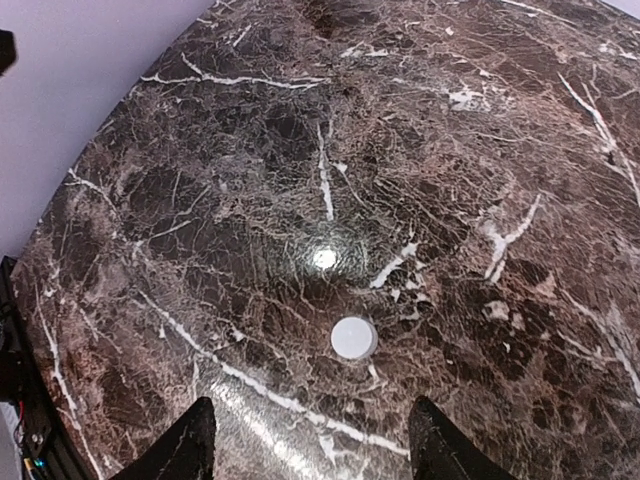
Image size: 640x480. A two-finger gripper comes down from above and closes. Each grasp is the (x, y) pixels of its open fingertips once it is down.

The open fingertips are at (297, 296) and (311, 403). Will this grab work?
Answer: No

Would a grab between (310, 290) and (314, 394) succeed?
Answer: No

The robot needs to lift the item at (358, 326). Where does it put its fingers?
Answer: [[343, 284], [365, 394]]

